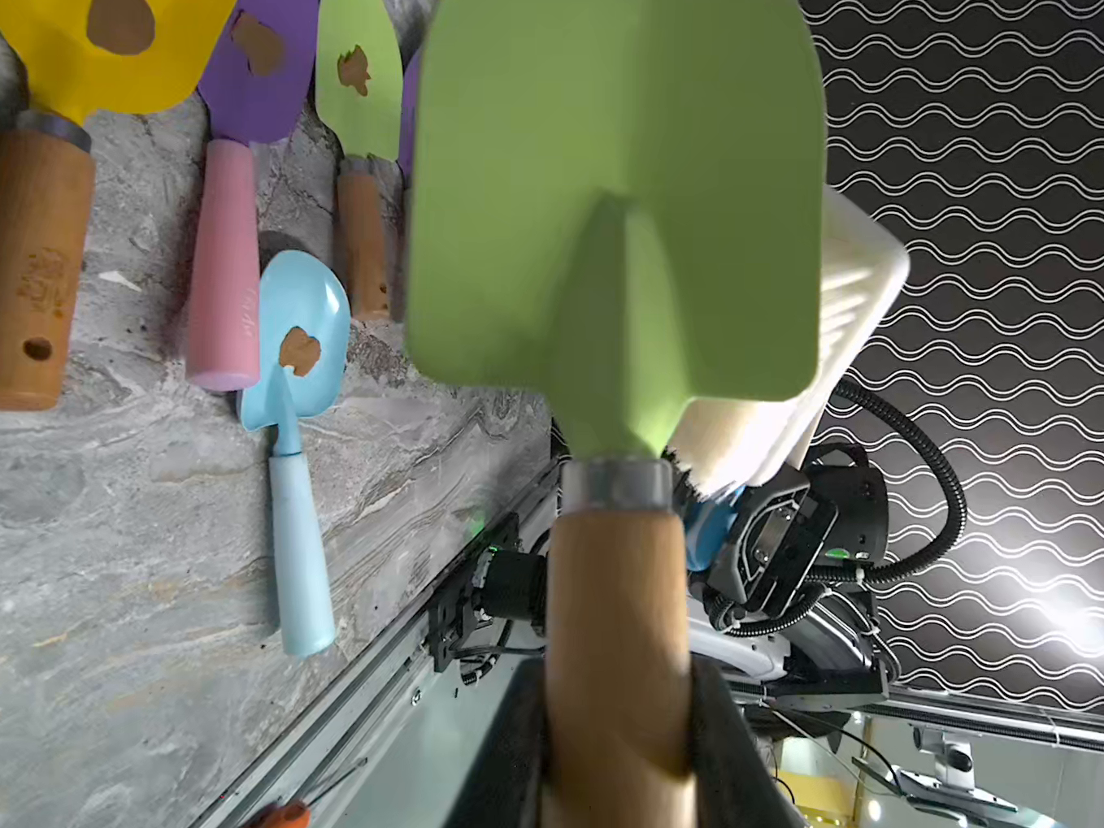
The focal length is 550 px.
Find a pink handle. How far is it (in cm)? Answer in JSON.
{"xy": [226, 268], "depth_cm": 22.8}
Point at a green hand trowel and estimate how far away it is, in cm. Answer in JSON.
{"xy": [621, 153], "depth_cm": 9.8}
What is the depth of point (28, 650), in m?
0.19
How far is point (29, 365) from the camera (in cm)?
15.9
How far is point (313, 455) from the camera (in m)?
0.33
